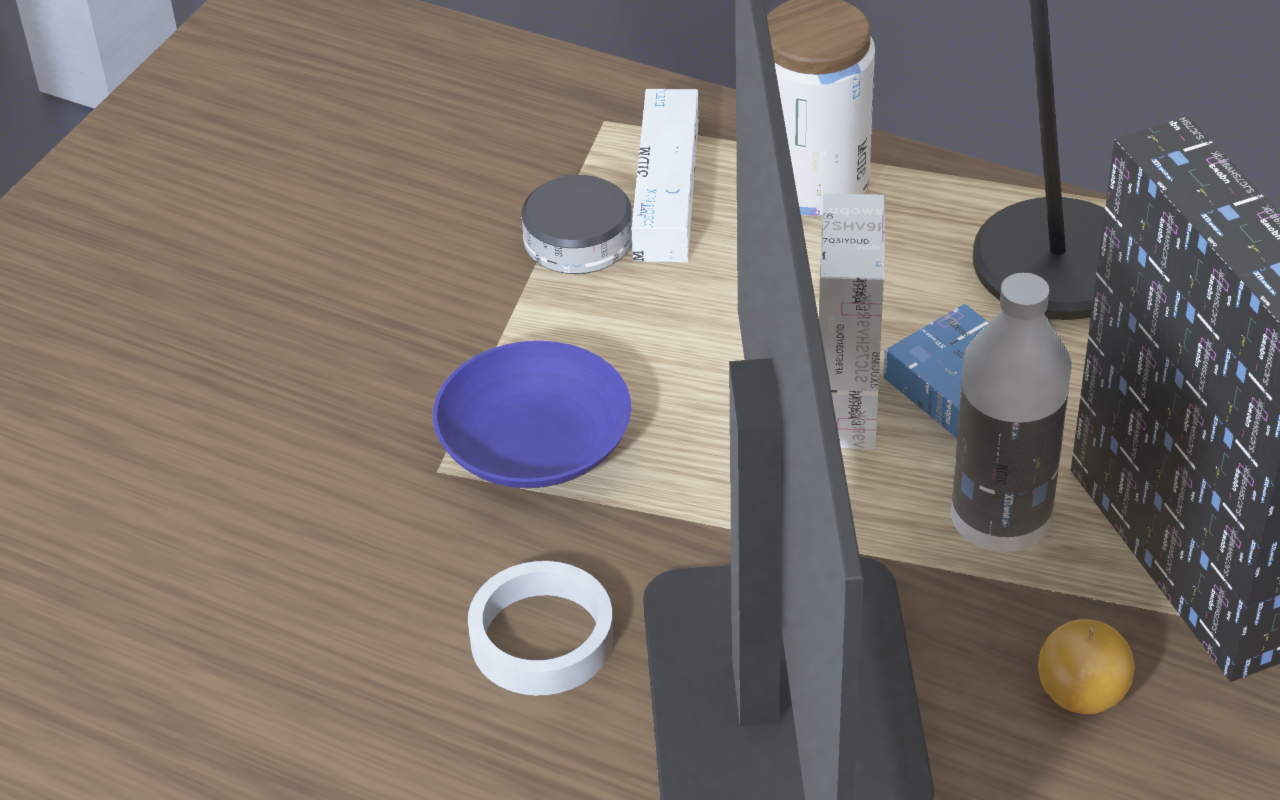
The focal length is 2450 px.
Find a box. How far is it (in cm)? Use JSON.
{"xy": [665, 176], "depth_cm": 190.3}
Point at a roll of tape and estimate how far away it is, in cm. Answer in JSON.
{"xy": [542, 670], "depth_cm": 157.4}
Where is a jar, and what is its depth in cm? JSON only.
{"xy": [825, 95], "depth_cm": 182.5}
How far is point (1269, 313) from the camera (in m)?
1.391
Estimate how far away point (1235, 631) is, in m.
1.549
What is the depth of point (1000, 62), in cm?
320.2
